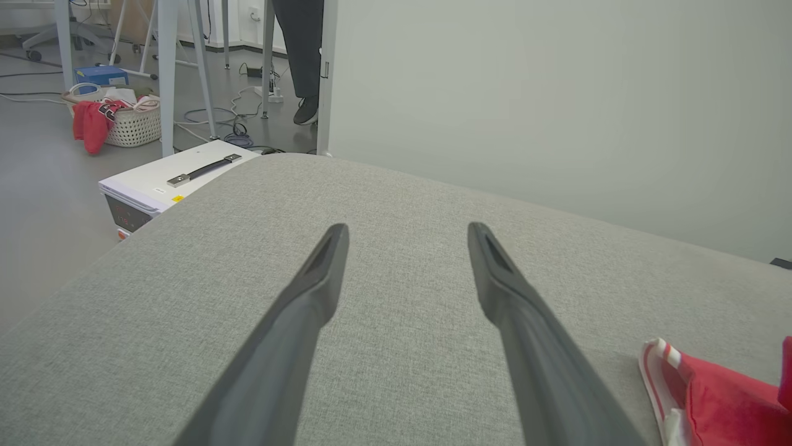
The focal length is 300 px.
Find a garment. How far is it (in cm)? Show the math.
Position in the image: (94, 113)
Endpoints: (72, 107), (109, 129)
Size in pixels = sqrt((109 - 72)^2 + (129 - 107)^2) = 43 px
True size ≈ 14.9 cm
Distance from the camera = focal length * true size / size in pixels = 300 * 14.9 / 43 = 104.0 cm
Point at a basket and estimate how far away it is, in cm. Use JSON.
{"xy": [136, 131], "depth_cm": 107.8}
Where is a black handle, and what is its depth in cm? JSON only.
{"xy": [570, 409], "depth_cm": 5.2}
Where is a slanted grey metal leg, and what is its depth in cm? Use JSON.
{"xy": [196, 22], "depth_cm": 106.7}
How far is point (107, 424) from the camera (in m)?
0.164
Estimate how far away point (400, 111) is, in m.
0.682
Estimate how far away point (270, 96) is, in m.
1.784
